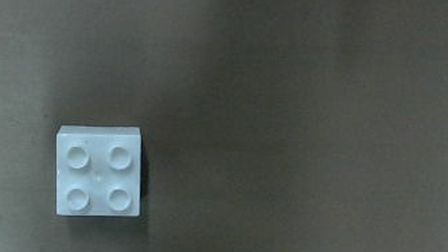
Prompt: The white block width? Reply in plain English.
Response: The white block has a width of 3.1 centimeters.

